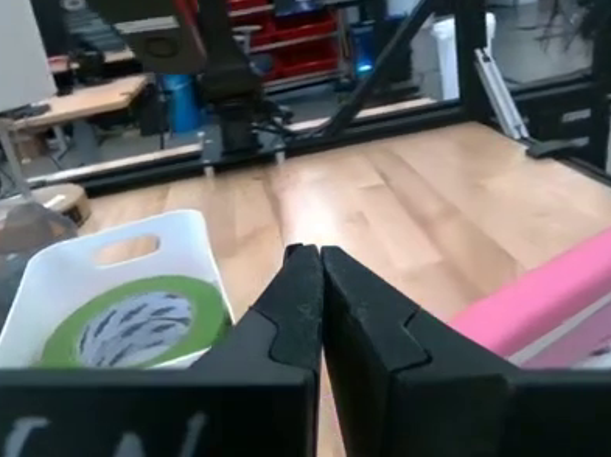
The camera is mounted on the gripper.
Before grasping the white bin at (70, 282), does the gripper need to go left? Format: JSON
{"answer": true}
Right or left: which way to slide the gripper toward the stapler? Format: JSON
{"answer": "right"}
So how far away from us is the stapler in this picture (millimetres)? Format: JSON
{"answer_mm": 261}
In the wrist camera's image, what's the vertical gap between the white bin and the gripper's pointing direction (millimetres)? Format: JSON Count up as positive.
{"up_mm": -156}
